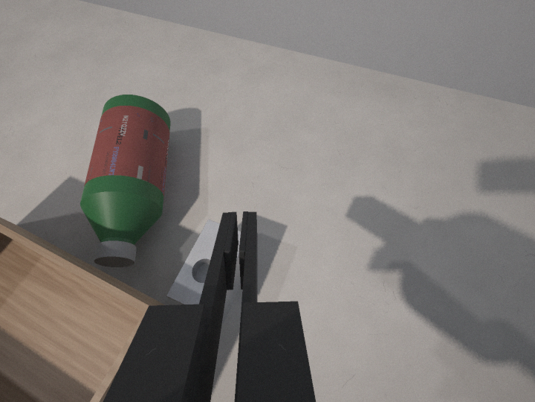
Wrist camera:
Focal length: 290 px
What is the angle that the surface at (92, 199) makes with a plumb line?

52°.

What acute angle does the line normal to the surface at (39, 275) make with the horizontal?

90°.

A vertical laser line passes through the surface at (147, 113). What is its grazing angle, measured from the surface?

46°.

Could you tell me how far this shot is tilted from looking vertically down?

28°.

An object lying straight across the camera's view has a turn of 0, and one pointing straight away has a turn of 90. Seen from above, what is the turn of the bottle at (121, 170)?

85°.

